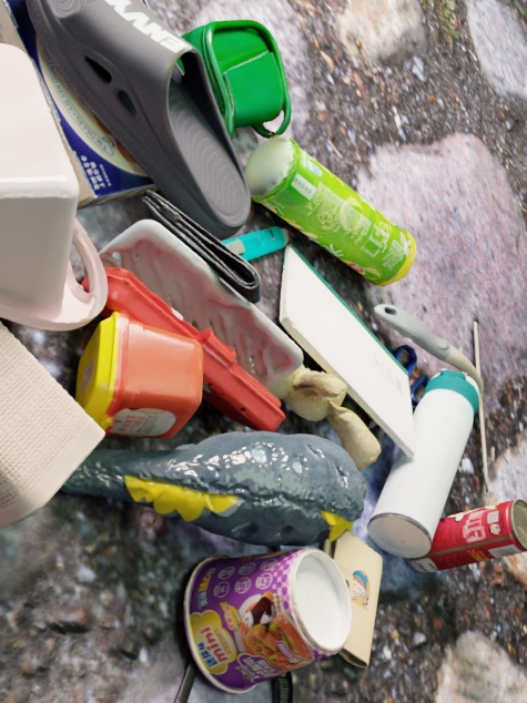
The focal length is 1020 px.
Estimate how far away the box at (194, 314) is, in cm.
84.2
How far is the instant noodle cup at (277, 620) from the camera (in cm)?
80.0
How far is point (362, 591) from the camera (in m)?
0.941
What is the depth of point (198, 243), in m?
0.850
